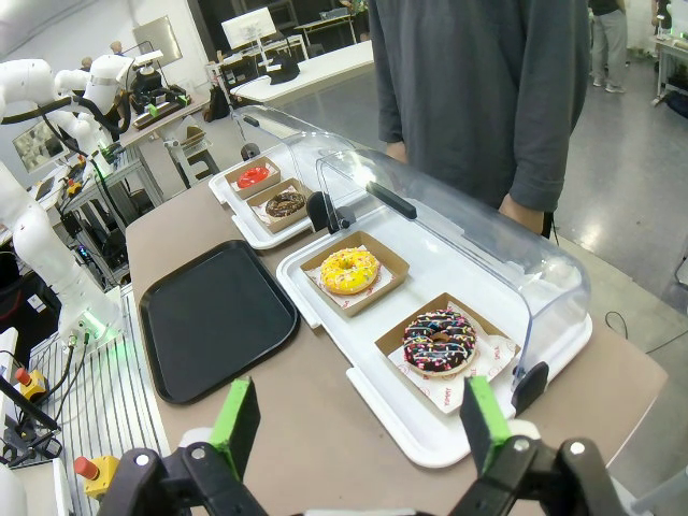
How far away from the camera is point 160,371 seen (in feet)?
1.918

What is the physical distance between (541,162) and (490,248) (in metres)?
0.262

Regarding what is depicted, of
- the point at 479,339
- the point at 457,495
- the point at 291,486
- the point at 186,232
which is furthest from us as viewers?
the point at 186,232

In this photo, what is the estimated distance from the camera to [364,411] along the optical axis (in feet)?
1.500

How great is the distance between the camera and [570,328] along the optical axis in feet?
1.302

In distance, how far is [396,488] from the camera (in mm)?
374

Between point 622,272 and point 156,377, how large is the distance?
70.07 inches

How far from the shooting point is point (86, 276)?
857 mm

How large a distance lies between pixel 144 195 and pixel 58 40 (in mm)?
4245

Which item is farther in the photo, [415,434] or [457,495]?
[415,434]

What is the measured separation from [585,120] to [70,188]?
12.271 ft

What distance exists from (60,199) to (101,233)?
451 millimetres

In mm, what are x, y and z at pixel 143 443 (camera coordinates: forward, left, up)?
(646, 400, -353)

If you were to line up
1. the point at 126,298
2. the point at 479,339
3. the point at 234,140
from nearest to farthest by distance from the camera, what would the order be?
1. the point at 479,339
2. the point at 126,298
3. the point at 234,140

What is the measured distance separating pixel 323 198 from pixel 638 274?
4.960ft

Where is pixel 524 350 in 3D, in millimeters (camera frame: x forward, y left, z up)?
(343, -174, -82)

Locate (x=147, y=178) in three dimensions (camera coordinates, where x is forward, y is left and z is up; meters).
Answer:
(2.231, 1.260, 0.558)

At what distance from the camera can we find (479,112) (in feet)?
1.803

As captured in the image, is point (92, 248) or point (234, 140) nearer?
point (92, 248)

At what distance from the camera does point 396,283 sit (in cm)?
57.5

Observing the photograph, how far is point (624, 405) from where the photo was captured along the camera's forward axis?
0.358 m

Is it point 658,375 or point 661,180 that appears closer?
point 658,375

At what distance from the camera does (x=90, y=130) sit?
1794 millimetres
